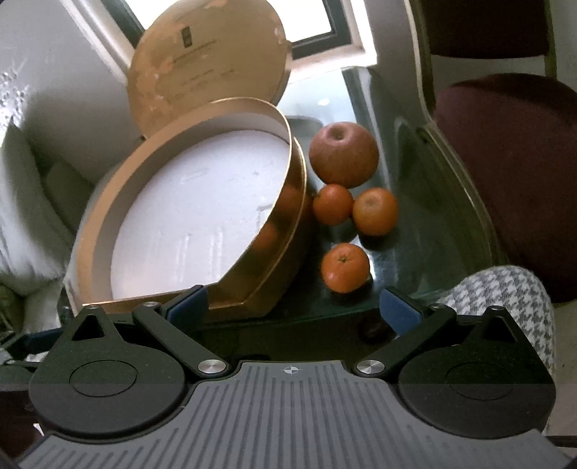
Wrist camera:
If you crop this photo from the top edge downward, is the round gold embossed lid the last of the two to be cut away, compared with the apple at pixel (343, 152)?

no

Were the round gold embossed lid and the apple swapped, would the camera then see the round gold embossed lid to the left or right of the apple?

right

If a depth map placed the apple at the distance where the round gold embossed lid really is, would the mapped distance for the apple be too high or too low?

too high

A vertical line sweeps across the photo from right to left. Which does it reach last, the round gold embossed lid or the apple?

the round gold embossed lid

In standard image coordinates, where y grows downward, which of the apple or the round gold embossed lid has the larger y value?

the apple

